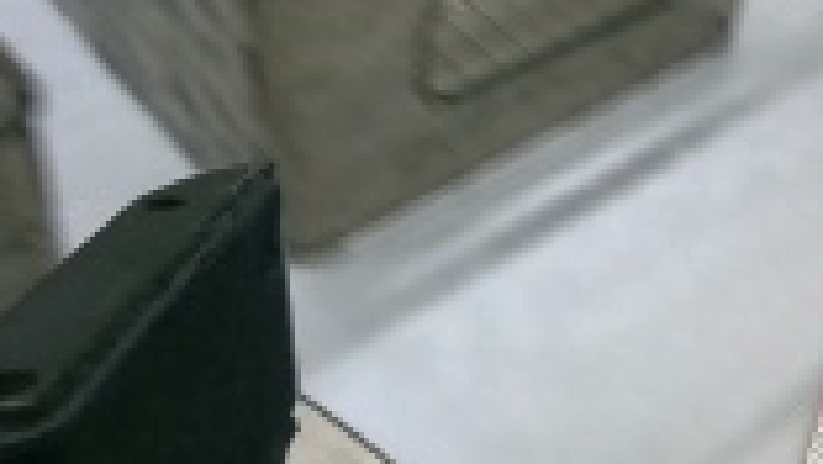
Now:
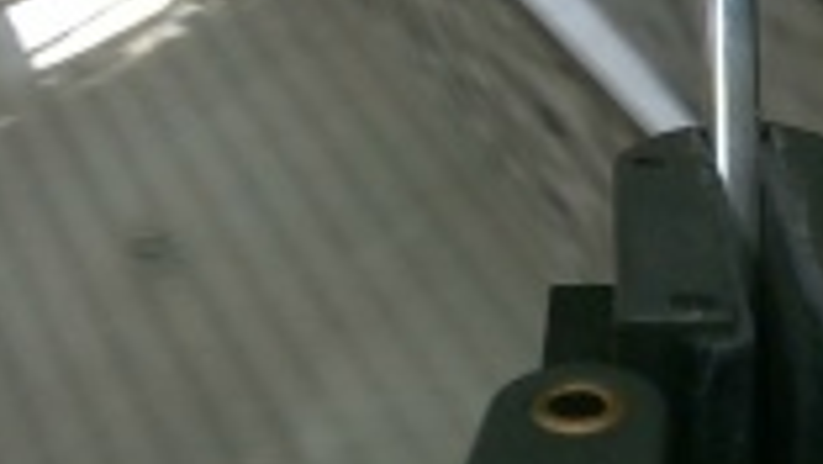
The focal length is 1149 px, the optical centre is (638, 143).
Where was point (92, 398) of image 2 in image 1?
out of view
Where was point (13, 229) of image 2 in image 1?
out of view
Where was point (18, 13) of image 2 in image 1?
out of view
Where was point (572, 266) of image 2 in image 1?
out of view
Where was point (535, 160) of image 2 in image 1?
out of view
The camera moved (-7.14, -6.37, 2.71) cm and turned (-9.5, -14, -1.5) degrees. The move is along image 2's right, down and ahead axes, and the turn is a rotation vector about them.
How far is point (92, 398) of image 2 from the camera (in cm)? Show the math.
Match in image 1: out of view, so can't triangulate
Depth ~ 23.6 cm
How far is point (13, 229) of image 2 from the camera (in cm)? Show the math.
Match in image 1: out of view, so can't triangulate
Depth ~ 26.0 cm
